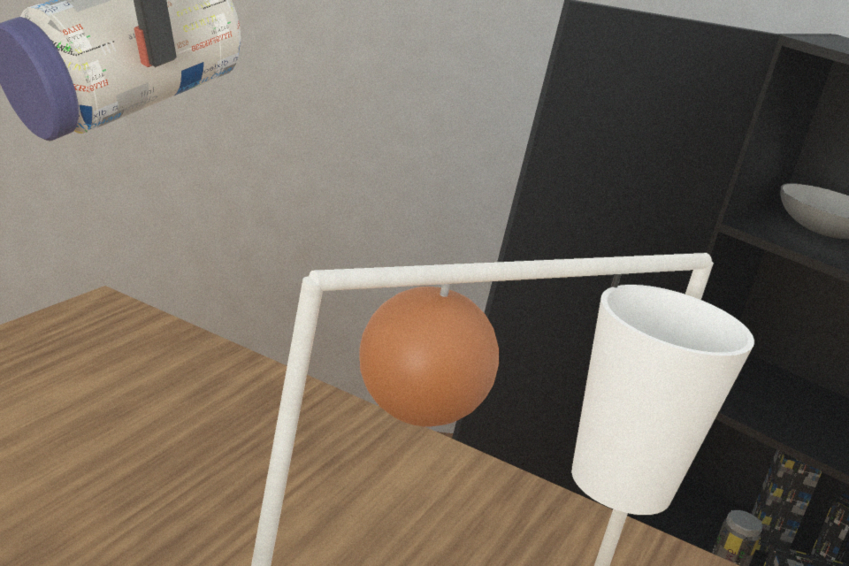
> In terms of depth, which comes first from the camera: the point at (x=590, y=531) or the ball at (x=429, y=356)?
The ball at (x=429, y=356)
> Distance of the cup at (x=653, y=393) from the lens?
49.6 cm
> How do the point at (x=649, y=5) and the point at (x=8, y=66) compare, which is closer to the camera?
The point at (x=8, y=66)
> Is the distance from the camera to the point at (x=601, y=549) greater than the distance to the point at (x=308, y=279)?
Yes
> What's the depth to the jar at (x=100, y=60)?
53.7 cm
